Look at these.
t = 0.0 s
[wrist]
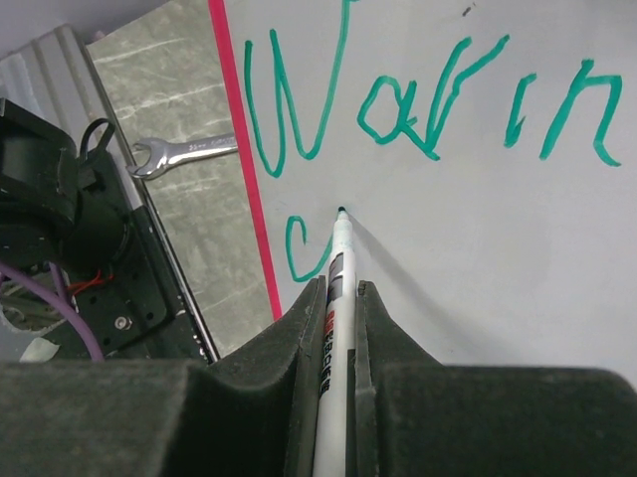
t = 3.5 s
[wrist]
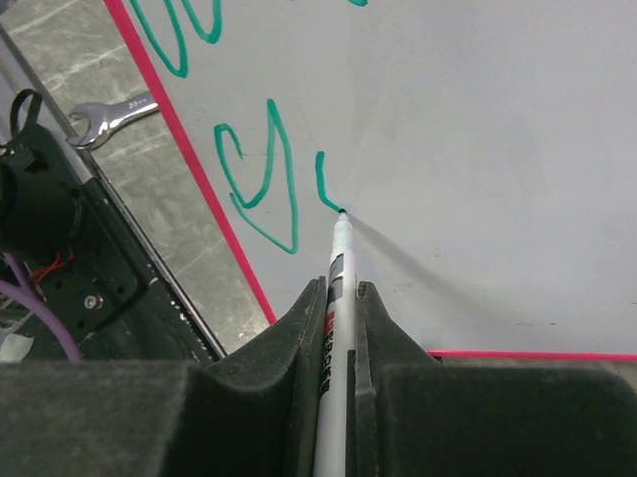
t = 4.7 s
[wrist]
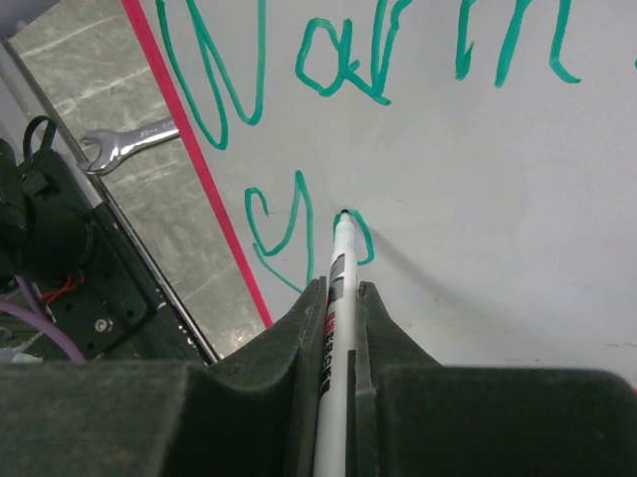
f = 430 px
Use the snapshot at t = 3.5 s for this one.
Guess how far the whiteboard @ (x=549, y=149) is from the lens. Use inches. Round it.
About 6 in
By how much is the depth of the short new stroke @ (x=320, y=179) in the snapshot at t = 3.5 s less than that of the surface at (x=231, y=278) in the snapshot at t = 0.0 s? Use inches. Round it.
8 in
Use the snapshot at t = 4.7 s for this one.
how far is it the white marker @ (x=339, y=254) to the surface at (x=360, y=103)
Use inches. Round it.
About 2 in
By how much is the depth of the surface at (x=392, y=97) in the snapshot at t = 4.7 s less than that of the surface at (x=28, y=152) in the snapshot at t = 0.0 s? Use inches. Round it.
5 in
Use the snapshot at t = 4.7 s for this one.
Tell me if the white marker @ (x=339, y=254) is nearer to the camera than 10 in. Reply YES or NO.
YES
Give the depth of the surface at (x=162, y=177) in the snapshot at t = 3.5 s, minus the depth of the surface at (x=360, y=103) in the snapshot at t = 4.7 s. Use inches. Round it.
9 in
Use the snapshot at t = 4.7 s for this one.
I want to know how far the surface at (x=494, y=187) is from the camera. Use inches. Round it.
About 6 in
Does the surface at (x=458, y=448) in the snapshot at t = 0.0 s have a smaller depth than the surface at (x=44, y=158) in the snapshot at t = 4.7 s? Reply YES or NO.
YES
